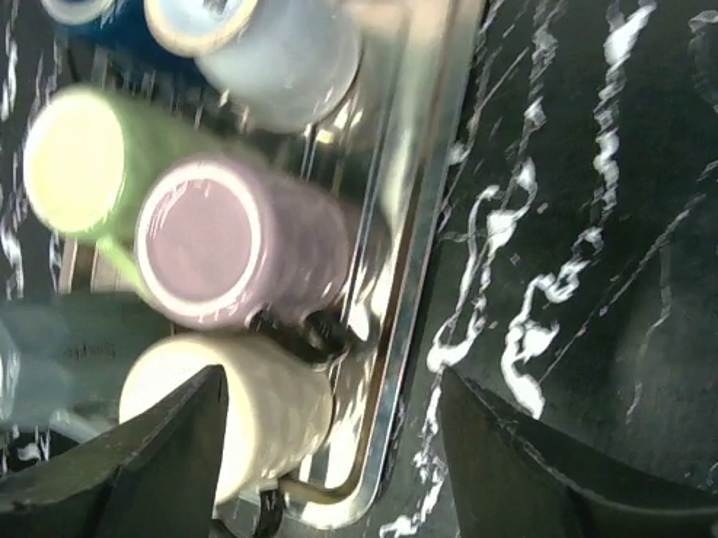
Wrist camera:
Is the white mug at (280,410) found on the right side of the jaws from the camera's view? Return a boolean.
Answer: False
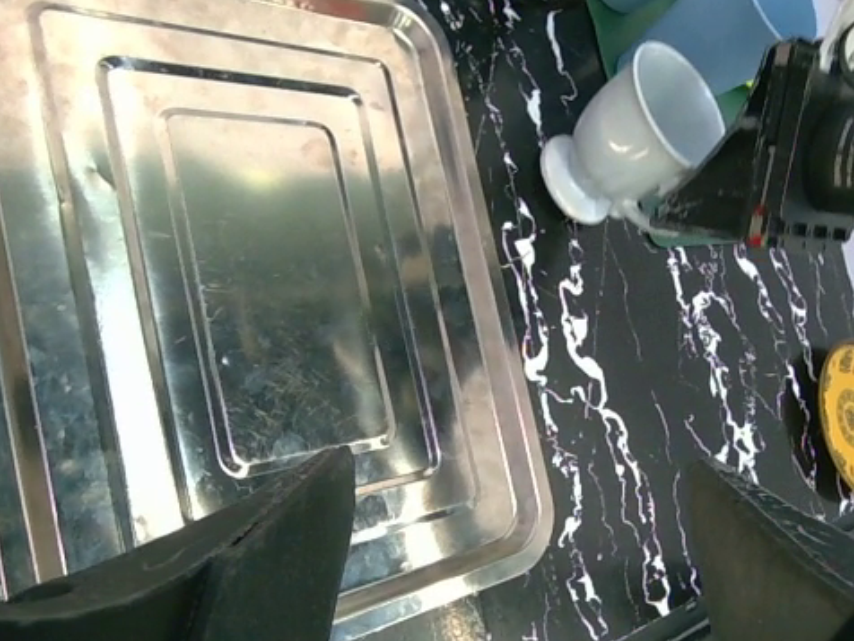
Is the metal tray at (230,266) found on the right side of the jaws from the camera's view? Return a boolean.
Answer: False
